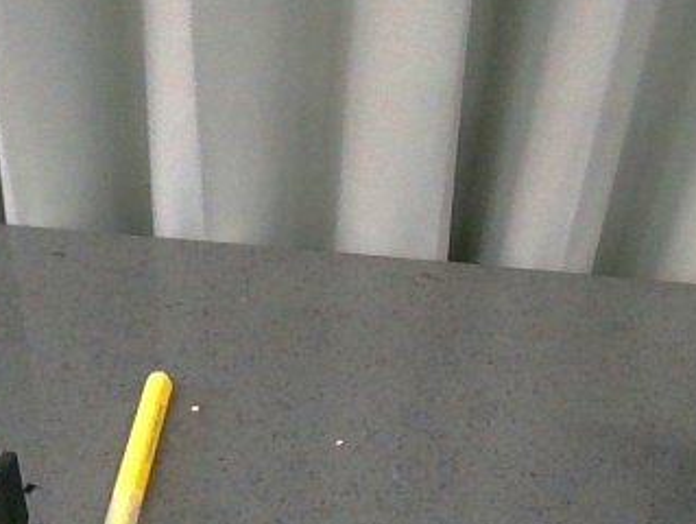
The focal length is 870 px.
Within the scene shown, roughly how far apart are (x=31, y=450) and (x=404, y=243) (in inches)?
12.89

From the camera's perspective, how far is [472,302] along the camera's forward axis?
0.635 m

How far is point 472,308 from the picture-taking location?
62.9 cm

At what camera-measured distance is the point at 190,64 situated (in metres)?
0.620

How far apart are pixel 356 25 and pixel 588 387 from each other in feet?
0.941

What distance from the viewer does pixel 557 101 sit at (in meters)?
0.615

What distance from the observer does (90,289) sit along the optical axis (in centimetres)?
61.2

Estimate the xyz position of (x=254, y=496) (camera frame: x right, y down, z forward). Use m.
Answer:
(-0.048, 0.121, 0.441)

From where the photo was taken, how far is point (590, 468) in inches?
19.03

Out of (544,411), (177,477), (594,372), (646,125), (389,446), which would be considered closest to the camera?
(177,477)

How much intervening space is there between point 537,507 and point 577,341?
0.571 feet

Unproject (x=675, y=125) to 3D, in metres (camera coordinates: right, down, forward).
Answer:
(0.241, -0.100, 0.666)

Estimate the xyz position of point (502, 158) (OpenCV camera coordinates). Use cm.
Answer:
(11.4, -7.6, 66.2)

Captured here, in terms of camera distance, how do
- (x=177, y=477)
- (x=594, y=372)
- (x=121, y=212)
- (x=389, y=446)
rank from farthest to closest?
(x=121, y=212) > (x=594, y=372) > (x=389, y=446) > (x=177, y=477)

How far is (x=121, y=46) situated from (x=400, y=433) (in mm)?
361

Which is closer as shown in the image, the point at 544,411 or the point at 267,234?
the point at 544,411

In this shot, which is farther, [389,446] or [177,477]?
[389,446]

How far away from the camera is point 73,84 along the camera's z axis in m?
0.644

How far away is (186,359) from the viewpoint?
1.787ft

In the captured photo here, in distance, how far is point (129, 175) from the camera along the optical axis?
2.323 ft

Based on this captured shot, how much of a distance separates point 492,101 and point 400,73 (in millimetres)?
83

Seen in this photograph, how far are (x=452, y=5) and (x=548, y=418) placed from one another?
10.70 inches

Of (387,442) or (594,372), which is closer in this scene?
(387,442)
